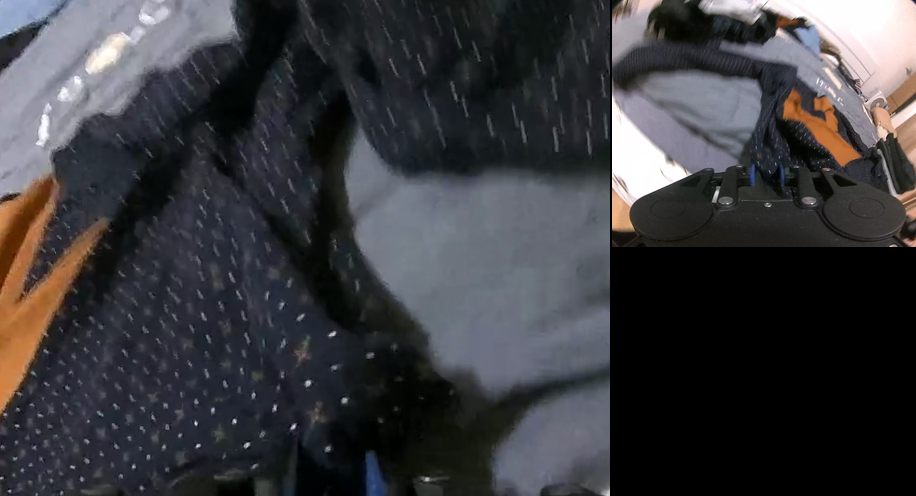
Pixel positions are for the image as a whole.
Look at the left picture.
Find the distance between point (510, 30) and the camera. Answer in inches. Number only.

7.6

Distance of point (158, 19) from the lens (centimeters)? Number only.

55.4

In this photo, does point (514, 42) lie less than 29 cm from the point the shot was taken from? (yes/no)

Yes.

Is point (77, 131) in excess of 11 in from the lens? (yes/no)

Yes.

